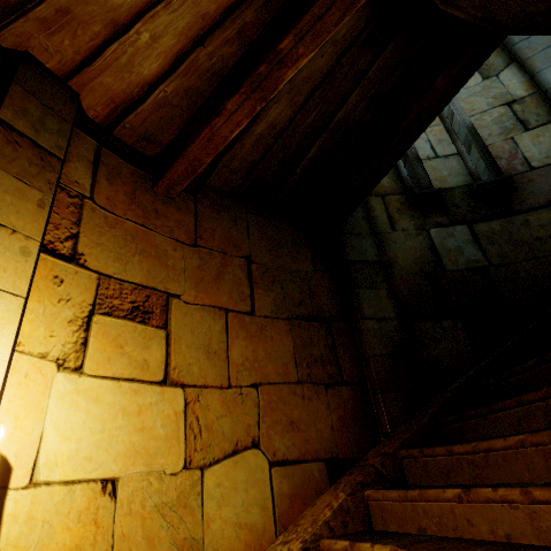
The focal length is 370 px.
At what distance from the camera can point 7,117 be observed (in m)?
2.21

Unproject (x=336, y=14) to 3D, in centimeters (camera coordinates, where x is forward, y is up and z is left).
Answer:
(224, 165, -38)

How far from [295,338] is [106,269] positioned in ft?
6.20

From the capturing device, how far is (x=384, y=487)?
2.92 m

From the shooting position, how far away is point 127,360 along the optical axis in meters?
2.58

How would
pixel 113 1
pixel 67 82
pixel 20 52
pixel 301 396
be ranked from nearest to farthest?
pixel 113 1, pixel 20 52, pixel 67 82, pixel 301 396

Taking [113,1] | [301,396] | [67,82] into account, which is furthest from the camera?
[301,396]

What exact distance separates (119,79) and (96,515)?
304 centimetres

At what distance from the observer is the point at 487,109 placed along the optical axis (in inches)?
223

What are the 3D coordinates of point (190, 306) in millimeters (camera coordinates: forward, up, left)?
(3194, -263, 754)

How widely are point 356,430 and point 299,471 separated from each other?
69 centimetres

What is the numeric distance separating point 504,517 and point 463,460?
2.07 ft

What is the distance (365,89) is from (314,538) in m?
3.45

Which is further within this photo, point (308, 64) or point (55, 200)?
point (308, 64)

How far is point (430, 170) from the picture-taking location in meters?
5.40

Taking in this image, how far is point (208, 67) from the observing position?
283cm

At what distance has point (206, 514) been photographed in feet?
8.43

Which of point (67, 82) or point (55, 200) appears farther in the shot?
point (67, 82)

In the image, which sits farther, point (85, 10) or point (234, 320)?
point (234, 320)

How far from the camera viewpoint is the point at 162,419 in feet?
8.59

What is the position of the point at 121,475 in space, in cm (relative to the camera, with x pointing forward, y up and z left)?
(227, -121, 95)

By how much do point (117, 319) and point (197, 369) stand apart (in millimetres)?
758

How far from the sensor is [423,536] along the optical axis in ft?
7.48
